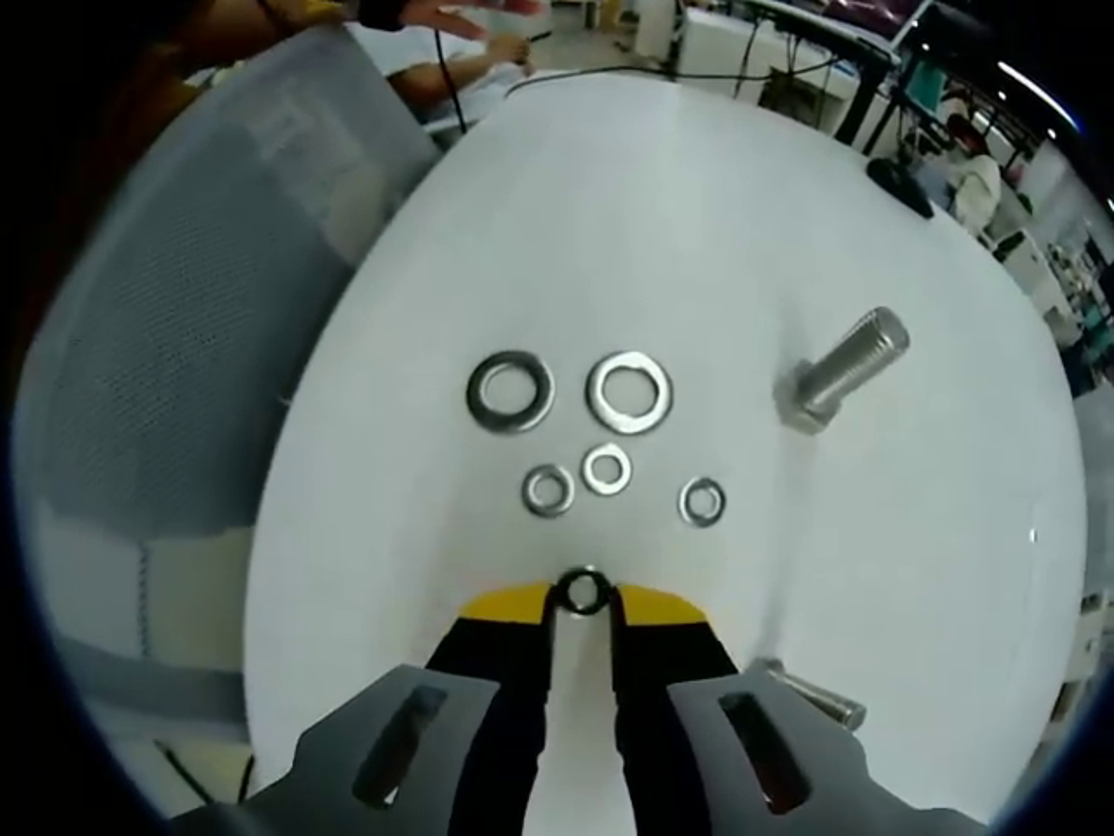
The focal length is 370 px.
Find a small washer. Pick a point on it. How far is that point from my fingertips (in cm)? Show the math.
Where the fingertips would meet: pixel (579, 593), depth ≈ 12.5 cm
Small washer: pixel (610, 451), depth ≈ 13.8 cm
Forward = object depth - fingertip depth = 13.8 - 12.5 = 1.3 cm
Right of the fingertips ≈ 1.1 cm
Down from the fingertips ≈ -5.2 cm
Distance = √(forward² + right² + down²) = √(1.3² + 1.1² + (-5.2)²) = 5.5 cm
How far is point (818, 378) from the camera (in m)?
0.121
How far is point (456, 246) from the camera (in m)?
0.176
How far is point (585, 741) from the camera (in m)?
0.101
